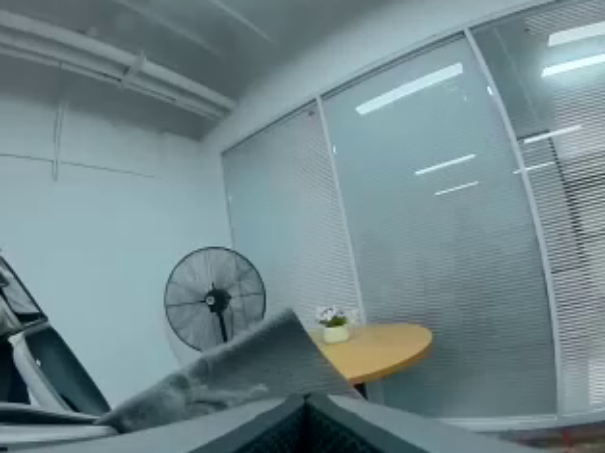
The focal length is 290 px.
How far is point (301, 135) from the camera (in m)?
2.093
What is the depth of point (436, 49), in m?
1.535
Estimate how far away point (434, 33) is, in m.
1.534
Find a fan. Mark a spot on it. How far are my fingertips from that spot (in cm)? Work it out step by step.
Where the fingertips would meet: pixel (287, 389), depth ≈ 10.7 cm
Fan: pixel (216, 293), depth ≈ 208.2 cm
Forward = object depth - fingertip depth = 208.2 - 10.7 = 197.5 cm
Right of the fingertips ≈ -64.6 cm
Down from the fingertips ≈ 25.4 cm
Straight-line distance = sqrt(forward^2 + right^2 + down^2) = sqrt(197.5^2 + (-64.6)^2 + 25.4^2) = 209.3 cm
